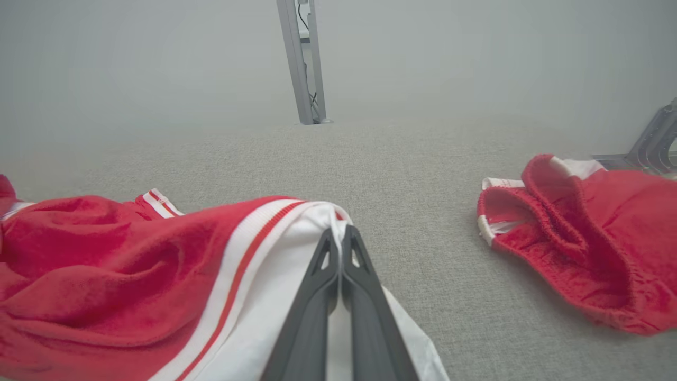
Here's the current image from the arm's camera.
Q1. How far is pixel (x=441, y=238) from where the picture was taken (millimetres)? Return JSON.
A1. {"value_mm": 214}

Q2. If I'm looking through this camera, how far away is pixel (x=227, y=200) (millimetres)? Return JSON.
A2. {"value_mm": 264}

Q3. From where this photo was taken, how far away is pixel (x=609, y=187) (millimetres)? Return JSON.
A3. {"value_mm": 191}

Q4. Does pixel (x=398, y=82) lie farther from the camera than pixel (x=575, y=208)? Return JSON.
A4. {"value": true}

